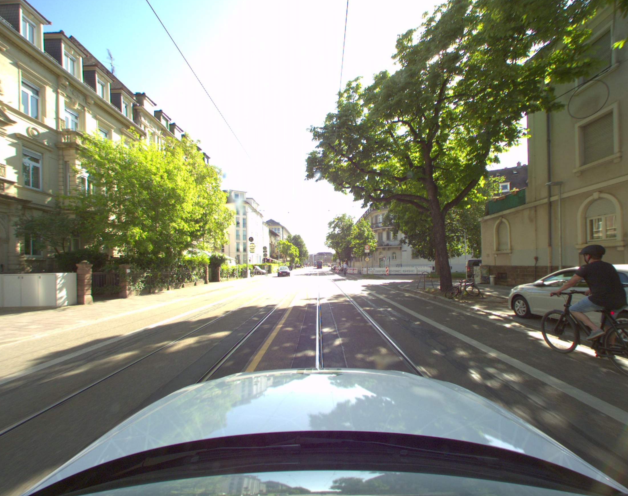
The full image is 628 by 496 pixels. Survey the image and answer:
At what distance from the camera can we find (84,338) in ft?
20.3

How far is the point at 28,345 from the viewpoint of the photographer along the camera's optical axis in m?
5.70

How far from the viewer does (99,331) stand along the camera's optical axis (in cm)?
688

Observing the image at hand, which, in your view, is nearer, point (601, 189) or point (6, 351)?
point (6, 351)

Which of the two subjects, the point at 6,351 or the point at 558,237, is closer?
the point at 6,351

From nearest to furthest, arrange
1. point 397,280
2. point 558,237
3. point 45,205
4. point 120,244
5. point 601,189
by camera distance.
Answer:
point 601,189 → point 558,237 → point 120,244 → point 45,205 → point 397,280

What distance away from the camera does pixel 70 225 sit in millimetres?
13203

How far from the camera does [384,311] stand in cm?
896

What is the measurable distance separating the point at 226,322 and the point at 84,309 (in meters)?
6.63

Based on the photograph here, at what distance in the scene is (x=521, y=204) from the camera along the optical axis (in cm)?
1437

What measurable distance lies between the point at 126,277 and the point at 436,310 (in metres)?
14.2

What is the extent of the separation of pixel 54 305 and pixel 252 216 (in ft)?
186

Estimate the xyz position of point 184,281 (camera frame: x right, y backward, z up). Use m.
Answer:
(-9.44, -20.07, -2.42)

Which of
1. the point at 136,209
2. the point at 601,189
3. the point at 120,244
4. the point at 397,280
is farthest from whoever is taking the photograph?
the point at 397,280

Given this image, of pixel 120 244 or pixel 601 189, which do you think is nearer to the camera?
pixel 601 189

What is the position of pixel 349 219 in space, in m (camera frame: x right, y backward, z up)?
(6.85, -54.44, 5.46)

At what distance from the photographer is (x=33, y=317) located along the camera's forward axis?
28.4ft

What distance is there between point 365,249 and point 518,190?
2010 centimetres

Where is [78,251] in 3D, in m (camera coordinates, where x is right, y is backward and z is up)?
(-13.43, -15.79, -0.22)

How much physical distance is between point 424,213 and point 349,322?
966cm

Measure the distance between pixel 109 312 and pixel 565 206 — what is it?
60.7 ft

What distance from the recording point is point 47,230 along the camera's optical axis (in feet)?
43.3

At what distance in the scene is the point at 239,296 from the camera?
1433cm
